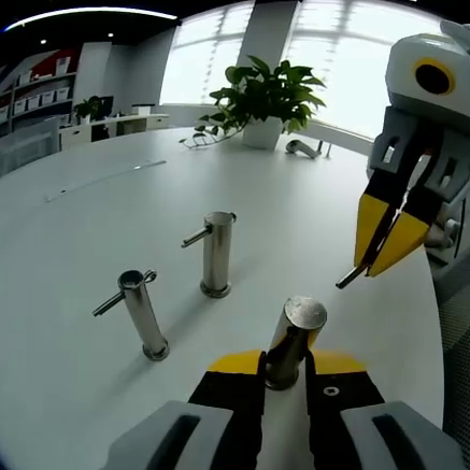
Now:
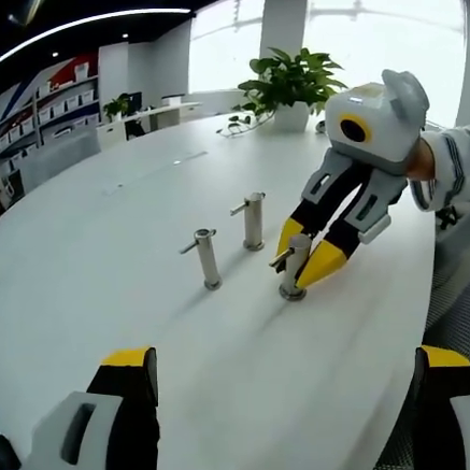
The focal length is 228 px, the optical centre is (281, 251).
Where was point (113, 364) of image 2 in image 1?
on the gripper
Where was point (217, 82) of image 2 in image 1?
[188, 95]
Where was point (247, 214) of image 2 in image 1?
[208, 244]
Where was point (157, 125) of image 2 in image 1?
[123, 132]
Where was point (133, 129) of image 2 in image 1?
[99, 134]
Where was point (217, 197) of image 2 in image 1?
[170, 215]
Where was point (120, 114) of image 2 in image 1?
[89, 117]
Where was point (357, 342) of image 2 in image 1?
hidden
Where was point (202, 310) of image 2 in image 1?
[143, 393]
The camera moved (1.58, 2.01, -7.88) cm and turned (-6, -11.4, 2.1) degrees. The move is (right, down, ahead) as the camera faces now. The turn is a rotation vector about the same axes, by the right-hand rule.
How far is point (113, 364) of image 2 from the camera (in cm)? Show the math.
In image 1: it moves with the camera, so can't triangulate
Estimated depth: about 6.7 cm
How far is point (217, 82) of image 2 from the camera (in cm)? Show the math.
In image 1: (188, 95)
Lens distortion: too large to triangulate
Estimated depth: about 280.9 cm
